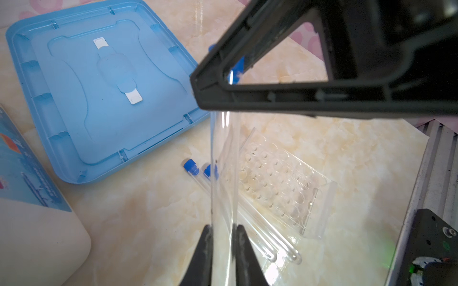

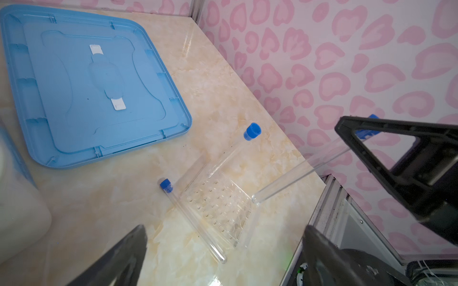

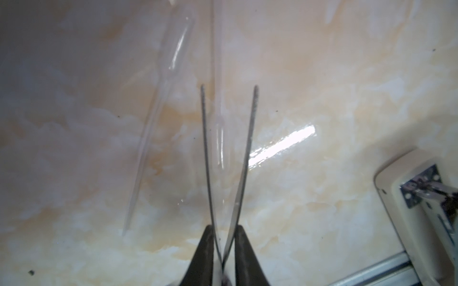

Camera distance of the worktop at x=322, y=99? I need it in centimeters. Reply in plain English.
It's roughly 10.3cm from the lens.
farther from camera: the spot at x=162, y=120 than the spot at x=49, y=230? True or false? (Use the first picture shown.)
true
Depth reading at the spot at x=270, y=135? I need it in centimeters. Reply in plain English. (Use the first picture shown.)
Its depth is about 27.2cm.
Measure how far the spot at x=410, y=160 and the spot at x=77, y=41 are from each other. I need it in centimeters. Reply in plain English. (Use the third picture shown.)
The distance is about 21.9cm.
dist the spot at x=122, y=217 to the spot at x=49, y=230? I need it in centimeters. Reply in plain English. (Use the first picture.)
About 7.1cm.
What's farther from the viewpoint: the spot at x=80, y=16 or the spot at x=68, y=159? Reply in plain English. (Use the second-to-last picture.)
That would be the spot at x=80, y=16.
